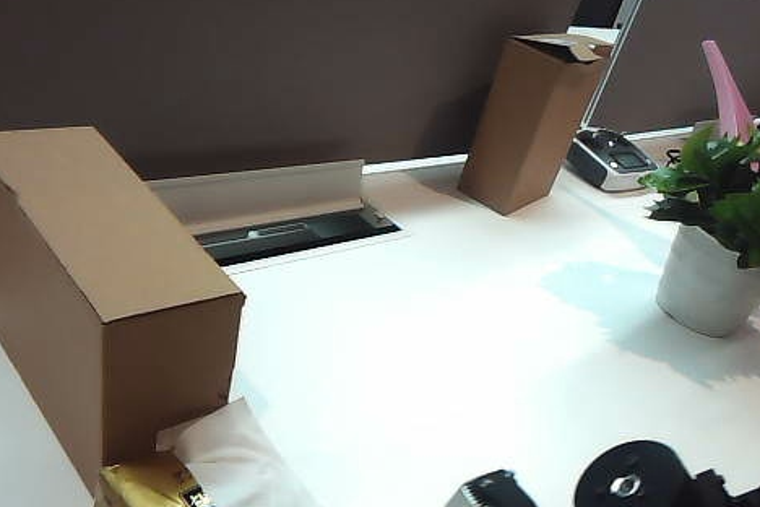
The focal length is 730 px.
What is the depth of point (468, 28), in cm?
102.5
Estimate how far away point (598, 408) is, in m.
0.796
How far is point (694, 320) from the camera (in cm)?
99.7
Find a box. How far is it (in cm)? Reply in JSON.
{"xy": [549, 73], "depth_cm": 101.0}
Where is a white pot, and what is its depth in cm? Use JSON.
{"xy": [708, 294], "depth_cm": 96.4}
